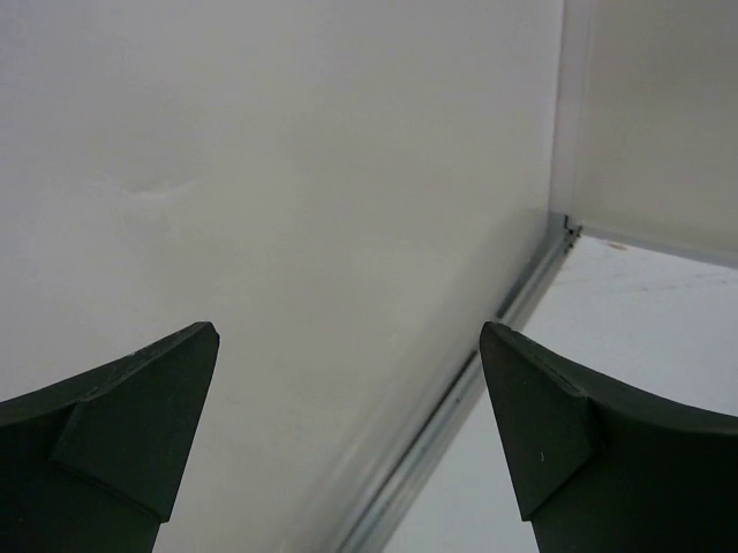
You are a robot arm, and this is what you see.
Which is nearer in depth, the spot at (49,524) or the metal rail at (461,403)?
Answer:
the spot at (49,524)
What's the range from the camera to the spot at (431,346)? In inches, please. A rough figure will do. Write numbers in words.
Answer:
twenty-three inches
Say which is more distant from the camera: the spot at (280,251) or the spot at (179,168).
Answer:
the spot at (280,251)
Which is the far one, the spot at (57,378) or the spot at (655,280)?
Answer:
the spot at (655,280)
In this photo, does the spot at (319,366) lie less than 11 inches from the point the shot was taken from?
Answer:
no
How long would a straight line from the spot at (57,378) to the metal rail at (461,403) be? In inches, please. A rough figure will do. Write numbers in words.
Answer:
twenty inches
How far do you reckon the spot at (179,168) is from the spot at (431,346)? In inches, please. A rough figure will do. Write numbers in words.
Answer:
sixteen inches
